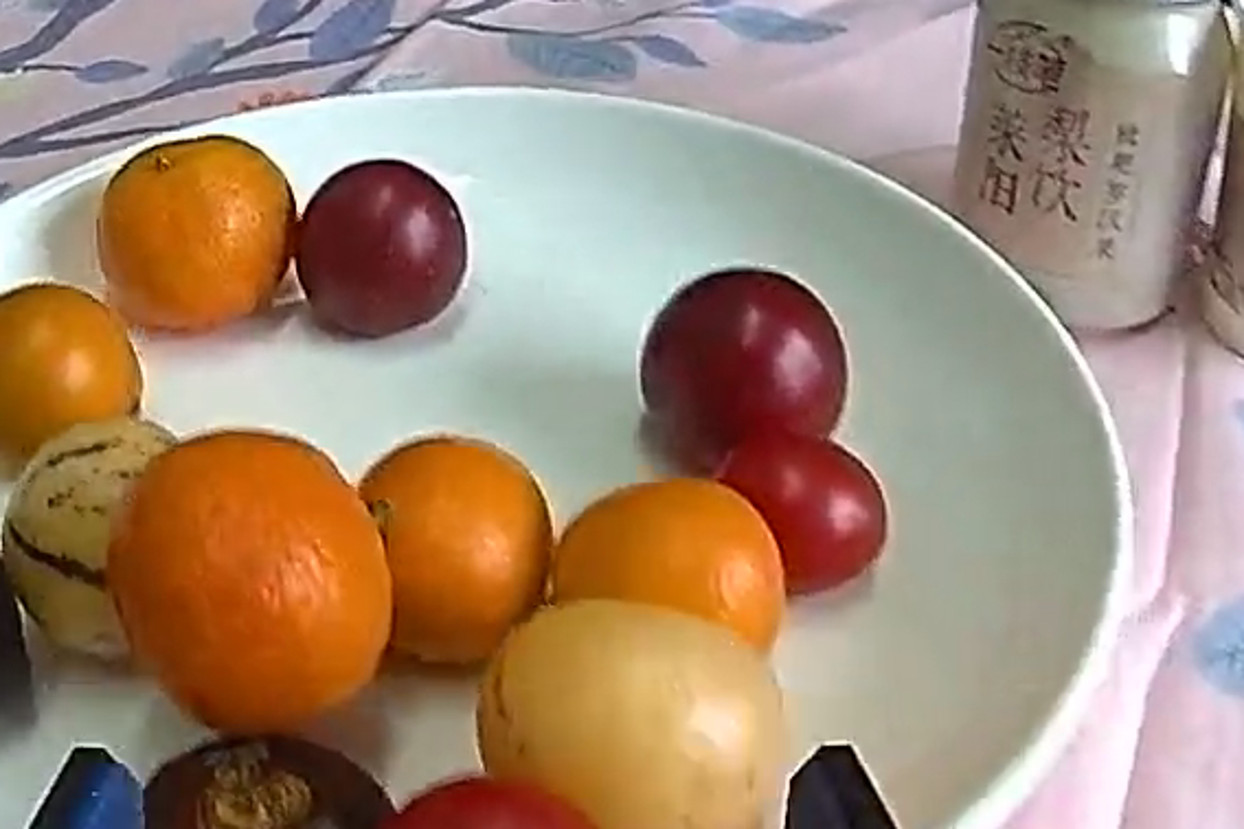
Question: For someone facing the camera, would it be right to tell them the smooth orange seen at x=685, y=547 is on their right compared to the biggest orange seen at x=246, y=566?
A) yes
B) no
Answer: B

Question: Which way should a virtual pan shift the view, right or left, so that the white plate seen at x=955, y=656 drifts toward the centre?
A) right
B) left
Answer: A

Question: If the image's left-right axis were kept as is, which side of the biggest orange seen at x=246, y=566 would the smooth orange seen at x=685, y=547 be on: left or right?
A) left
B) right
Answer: B

